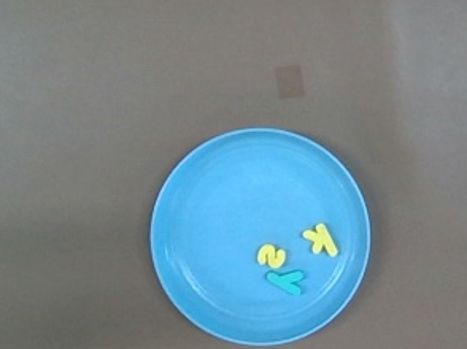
How wide does the blue plate seen at column 256, row 187 measure?
[A] 391mm [B] 197mm [C] 99mm
B
